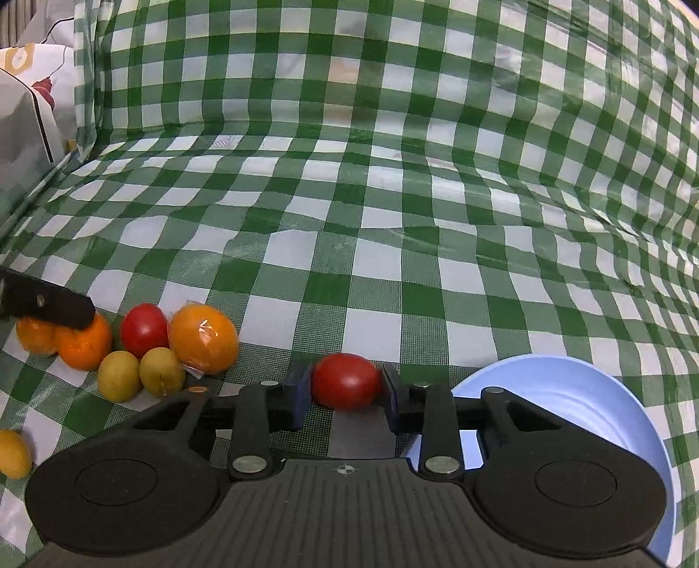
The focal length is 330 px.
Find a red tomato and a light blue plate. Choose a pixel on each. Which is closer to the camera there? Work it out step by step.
Red tomato: pixel (345, 381), depth ≈ 12.8 cm
Light blue plate: pixel (569, 387), depth ≈ 15.5 cm
Compare the depths: 12.8 < 15.5
Closer to the camera: red tomato
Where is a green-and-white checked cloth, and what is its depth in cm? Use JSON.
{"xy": [442, 190], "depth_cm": 28.9}
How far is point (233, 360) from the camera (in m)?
0.160
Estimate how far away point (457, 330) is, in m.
0.190
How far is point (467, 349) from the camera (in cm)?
18.1
